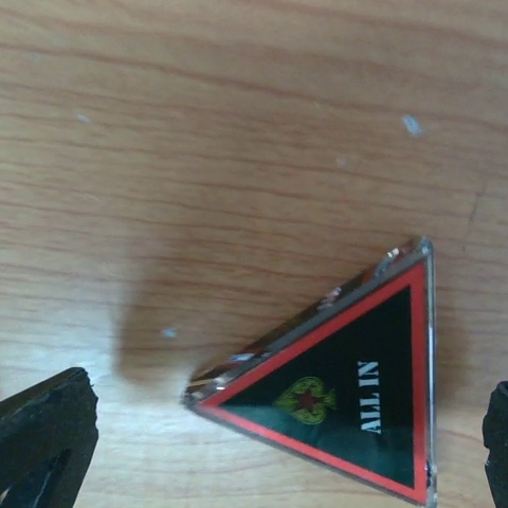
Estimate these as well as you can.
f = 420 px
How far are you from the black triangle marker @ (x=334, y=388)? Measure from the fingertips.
0.9 cm.
